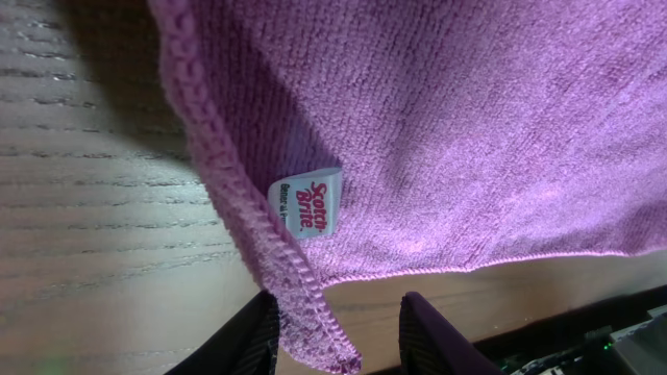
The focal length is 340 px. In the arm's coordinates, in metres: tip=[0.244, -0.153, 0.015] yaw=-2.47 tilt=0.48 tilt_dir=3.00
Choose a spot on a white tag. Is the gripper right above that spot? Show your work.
White tag: pixel (304, 196)
Where the gripper would land: (309, 241)
Offset right in the image ≈ 0.000 m
Offset up in the image ≈ 0.022 m
Image right, in the arm's axes = (cos(yaw), sin(yaw)) = (cos(-2.47), sin(-2.47)) = (-0.783, -0.622)
Image up, in the arm's axes = (-sin(yaw), cos(yaw)) = (0.622, -0.783)
Move = offset right × image right + offset up × image up = 0.000 × (-0.783, -0.622) + 0.022 × (0.622, -0.783) = (0.014, -0.017) m
Goal = tip + move = (0.244, -0.153) + (0.014, -0.017) = (0.258, -0.170) m
Distance to move = √(0.014² + (-0.017)²) = 0.022 m
Lined up (within 0.02 m)? 0.022 ≥ 0.02, so no
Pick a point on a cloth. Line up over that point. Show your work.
Cloth: pixel (480, 104)
Where the gripper would land: (309, 241)
Offset right in the image ≈ 0.053 m
Offset up in the image ≈ 0.040 m
Image right, in the arm's axes = (cos(yaw), sin(yaw)) = (cos(-2.47), sin(-2.47)) = (-0.783, -0.622)
Image up, in the arm's axes = (-sin(yaw), cos(yaw)) = (0.622, -0.783)
Move = offset right × image right + offset up × image up = 0.053 × (-0.783, -0.622) + 0.040 × (0.622, -0.783) = (-0.017, -0.064) m
Goal = tip + move = (0.244, -0.153) + (-0.017, -0.064) = (0.227, -0.217) m
Distance to move = √((-0.017)² + (-0.064)²) = 0.066 m
Lined up before moving (within 0.02 m)? 0.066 ≥ 0.02, so no
